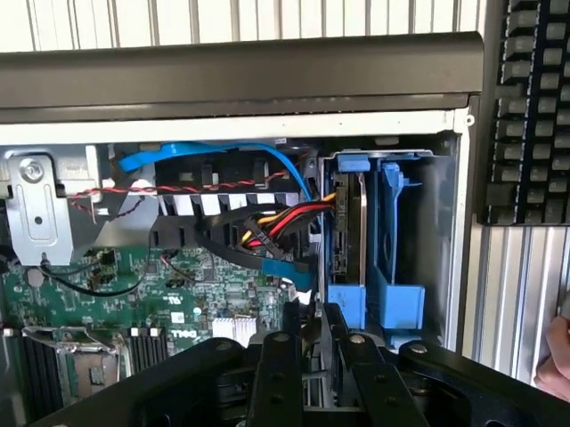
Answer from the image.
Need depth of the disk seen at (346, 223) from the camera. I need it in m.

0.199 m.

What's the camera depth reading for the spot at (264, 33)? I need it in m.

0.333 m.

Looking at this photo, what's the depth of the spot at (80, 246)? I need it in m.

0.277 m.

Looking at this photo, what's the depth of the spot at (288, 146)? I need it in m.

0.206 m.

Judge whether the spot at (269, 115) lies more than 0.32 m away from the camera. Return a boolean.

False

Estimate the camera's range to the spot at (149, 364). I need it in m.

0.374 m.

